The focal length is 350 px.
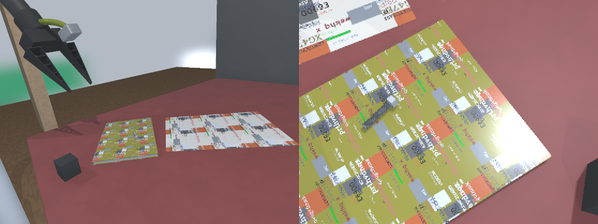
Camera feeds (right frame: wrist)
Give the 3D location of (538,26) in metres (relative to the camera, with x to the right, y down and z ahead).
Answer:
(0.081, -0.078, 0.335)

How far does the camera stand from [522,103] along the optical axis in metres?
0.304

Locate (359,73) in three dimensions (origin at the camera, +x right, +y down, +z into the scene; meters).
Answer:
(-0.078, -0.034, 0.298)

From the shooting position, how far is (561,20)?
339 millimetres

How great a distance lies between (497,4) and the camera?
1.126 feet

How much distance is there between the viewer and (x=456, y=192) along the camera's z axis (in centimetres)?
26.3

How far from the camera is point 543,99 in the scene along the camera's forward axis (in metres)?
0.307

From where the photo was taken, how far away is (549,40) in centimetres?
33.0

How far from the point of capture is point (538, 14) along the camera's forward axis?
0.340 meters

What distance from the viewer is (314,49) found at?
315mm

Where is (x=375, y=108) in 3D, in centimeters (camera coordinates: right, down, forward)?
(-6.1, -0.3, 28.6)

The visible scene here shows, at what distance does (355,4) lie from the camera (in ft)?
1.105
